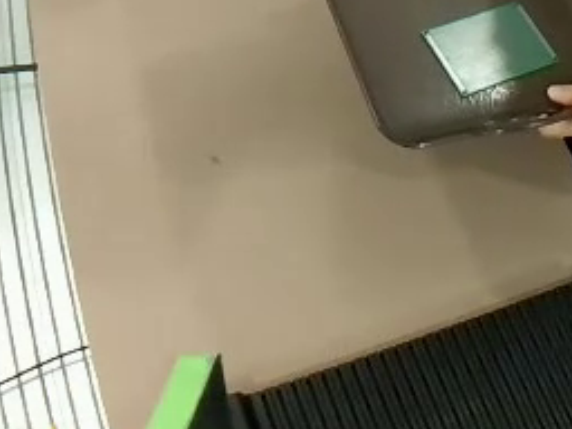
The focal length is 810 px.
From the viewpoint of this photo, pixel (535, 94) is 736 millimeters away.
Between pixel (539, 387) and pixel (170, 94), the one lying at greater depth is pixel (170, 94).
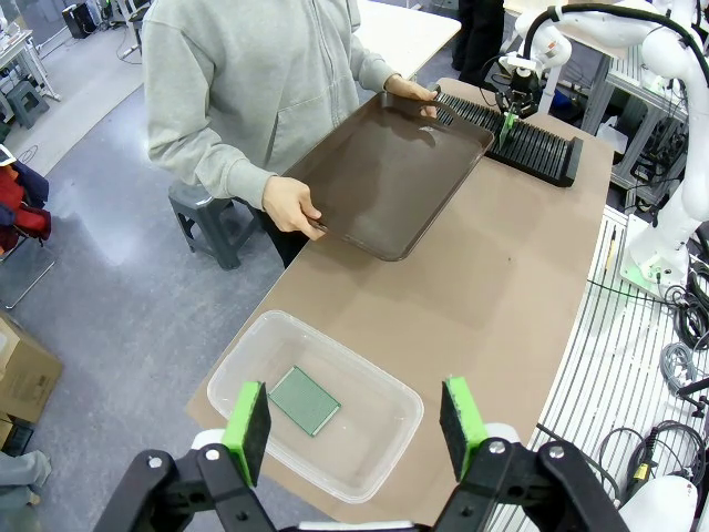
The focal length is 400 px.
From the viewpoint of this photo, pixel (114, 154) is 2421 millimeters away.
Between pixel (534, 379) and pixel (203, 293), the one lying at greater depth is pixel (203, 293).
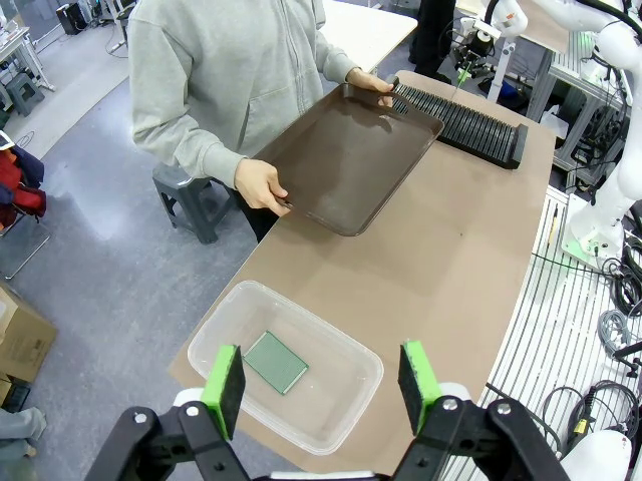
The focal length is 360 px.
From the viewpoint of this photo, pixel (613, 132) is 1706 millimeters away.
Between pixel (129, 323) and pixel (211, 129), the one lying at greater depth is pixel (129, 323).
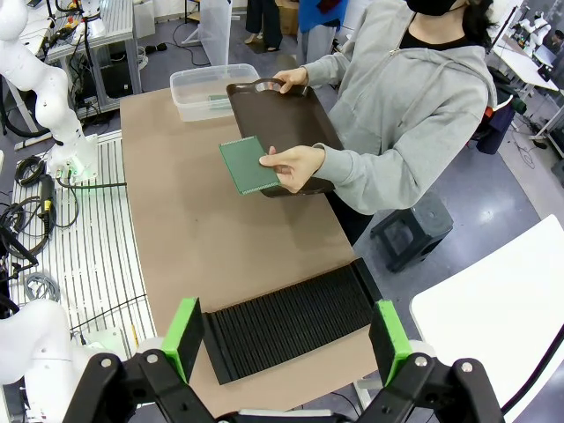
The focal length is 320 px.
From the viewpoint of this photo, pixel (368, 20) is 695 millimeters away.
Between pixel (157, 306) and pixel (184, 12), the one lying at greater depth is pixel (184, 12).
